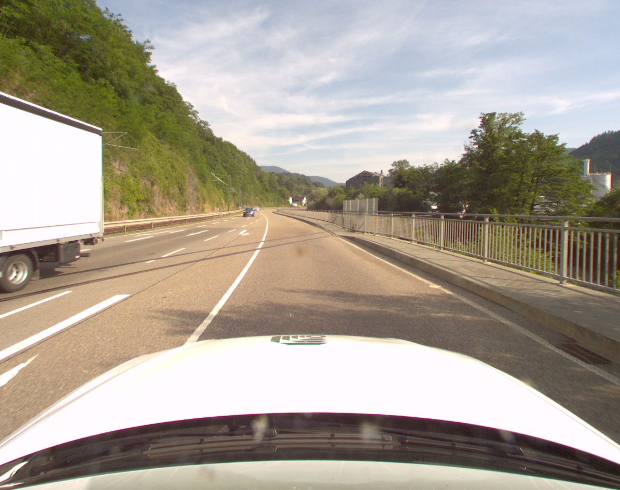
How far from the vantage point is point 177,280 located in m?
7.47

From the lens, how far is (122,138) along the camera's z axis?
1405 inches

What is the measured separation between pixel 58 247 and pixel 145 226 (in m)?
21.4

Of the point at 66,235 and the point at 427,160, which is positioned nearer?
the point at 66,235

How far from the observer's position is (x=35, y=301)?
5.97 metres

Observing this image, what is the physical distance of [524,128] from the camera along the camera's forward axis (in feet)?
187

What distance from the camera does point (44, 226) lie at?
22.0ft

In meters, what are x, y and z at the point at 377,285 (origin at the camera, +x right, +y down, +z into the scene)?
(1.31, 0.77, 6.89)

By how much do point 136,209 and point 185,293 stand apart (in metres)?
33.8

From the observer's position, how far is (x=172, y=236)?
18.2 m

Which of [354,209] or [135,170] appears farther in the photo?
[135,170]

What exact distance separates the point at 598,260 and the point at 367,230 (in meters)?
14.1

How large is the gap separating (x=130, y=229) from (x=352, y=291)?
21690 mm

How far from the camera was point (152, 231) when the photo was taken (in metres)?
22.1

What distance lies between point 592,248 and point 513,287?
127 cm

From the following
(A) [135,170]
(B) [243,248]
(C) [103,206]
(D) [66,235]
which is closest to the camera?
(D) [66,235]

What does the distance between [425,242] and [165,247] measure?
985 centimetres

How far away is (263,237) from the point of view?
56.9 feet

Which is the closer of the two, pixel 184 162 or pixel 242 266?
pixel 242 266

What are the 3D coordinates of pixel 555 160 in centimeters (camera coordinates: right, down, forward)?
(3208, -1108, 4502)

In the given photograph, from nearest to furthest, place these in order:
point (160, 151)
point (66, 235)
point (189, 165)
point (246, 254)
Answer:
1. point (66, 235)
2. point (246, 254)
3. point (160, 151)
4. point (189, 165)

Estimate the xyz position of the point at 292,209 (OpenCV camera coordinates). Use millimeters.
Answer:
(-3818, -7389, 69180)

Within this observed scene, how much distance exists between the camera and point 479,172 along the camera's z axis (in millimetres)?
55891
